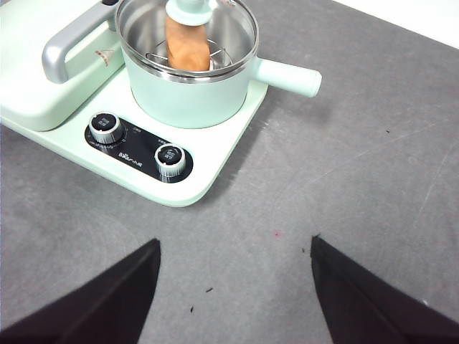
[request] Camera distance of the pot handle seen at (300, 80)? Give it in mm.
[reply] 381
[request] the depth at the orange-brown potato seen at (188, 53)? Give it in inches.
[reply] 14.3
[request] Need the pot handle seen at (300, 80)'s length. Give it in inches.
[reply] 3.1
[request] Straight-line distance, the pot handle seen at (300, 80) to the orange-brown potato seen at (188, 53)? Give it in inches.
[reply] 5.2
